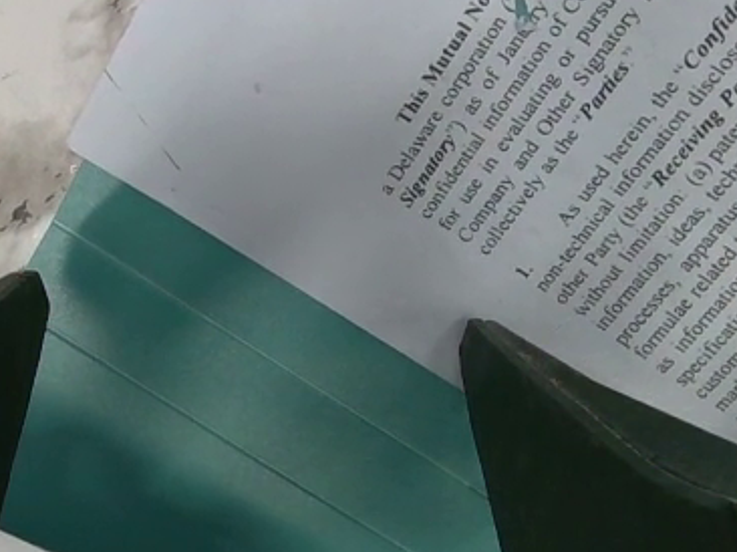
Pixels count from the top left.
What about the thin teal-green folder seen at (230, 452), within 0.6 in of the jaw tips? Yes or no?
no
